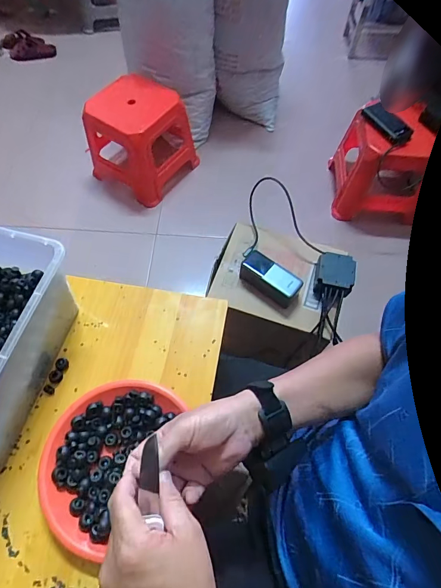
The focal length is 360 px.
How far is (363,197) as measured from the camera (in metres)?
1.120

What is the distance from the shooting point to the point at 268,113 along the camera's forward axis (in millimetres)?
1390

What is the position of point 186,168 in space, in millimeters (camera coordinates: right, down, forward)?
(-121, -453, 1297)

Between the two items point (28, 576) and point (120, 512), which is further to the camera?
point (28, 576)

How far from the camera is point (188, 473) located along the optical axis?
0.383 metres

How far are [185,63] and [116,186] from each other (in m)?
0.451

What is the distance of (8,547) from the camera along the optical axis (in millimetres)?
421

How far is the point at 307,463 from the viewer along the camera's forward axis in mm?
428

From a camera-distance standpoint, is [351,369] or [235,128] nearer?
[351,369]

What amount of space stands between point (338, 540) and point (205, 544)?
12.2 centimetres

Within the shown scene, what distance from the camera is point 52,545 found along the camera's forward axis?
16.66 inches

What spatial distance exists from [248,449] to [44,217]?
1820mm

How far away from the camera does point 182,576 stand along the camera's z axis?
272mm

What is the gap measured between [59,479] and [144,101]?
1.033 meters

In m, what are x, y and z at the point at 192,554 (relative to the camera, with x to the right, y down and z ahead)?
(-0.022, 0.206, 0.284)

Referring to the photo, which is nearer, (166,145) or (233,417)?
(233,417)

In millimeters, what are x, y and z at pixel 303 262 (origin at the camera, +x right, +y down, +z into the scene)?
(182, -69, 793)

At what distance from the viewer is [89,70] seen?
1.559 m

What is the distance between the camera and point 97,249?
123.5cm

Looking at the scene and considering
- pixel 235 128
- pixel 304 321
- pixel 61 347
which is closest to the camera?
pixel 61 347

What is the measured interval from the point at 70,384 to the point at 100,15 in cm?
166.0

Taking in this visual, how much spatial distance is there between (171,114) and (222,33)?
379 millimetres

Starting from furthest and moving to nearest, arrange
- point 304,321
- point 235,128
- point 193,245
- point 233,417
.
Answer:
point 235,128
point 193,245
point 304,321
point 233,417
